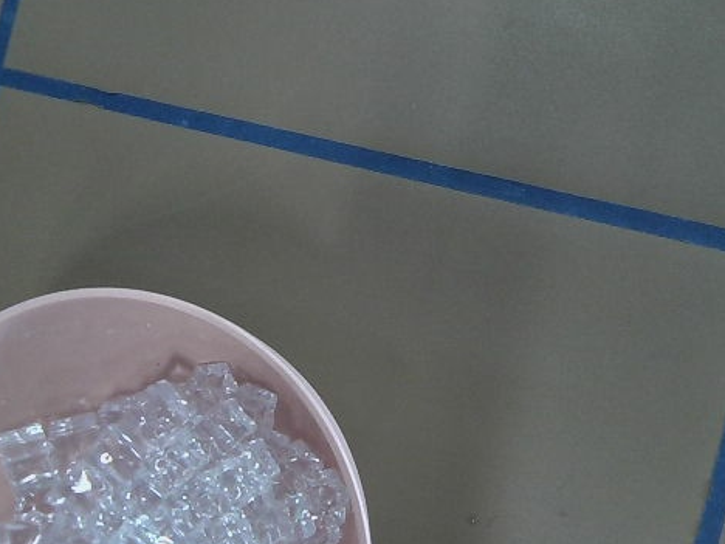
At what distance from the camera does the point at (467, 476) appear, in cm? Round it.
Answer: Approximately 33 cm
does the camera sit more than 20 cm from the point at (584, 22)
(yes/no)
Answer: Yes
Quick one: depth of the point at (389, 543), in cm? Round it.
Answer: Approximately 34 cm
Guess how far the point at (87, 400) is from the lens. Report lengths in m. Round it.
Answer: Approximately 0.34 m
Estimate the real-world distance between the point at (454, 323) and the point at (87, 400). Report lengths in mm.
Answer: Approximately 177 mm
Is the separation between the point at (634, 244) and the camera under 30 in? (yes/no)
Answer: Yes
